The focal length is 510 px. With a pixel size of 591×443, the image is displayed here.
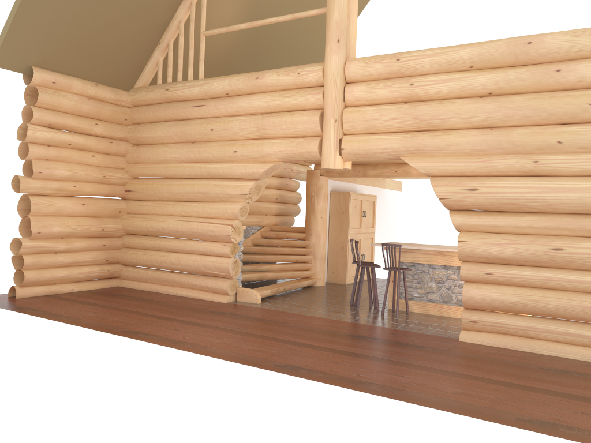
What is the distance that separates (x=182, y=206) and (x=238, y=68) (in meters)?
4.63

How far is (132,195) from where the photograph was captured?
11561mm

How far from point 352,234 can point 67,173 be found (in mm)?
6991

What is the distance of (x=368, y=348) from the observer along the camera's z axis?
22.9ft

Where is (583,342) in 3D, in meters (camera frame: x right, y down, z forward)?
(3.87, 1.63, 6.87)

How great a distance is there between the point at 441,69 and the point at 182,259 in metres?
6.18

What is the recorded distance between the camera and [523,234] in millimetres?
7411

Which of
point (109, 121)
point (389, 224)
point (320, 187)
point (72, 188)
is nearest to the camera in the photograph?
point (72, 188)

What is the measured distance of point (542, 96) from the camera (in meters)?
7.18

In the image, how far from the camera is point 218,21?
11836 millimetres

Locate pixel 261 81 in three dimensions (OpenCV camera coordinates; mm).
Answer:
(-647, -2646, 9638)

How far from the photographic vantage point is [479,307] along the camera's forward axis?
760 centimetres

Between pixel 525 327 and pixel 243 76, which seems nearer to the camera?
pixel 525 327

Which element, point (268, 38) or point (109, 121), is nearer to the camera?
point (109, 121)

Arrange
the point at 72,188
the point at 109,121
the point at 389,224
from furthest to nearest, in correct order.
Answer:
the point at 389,224
the point at 109,121
the point at 72,188

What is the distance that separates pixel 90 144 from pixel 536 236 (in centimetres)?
857

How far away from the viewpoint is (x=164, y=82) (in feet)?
39.6

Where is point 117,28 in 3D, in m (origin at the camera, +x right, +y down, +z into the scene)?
(-3.57, -3.87, 10.25)

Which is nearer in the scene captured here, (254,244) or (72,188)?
(72,188)

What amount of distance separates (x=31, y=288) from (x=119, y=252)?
83.0 inches

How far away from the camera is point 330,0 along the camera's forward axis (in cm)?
877

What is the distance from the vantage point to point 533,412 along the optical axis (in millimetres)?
4874

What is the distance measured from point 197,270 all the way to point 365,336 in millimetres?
4145
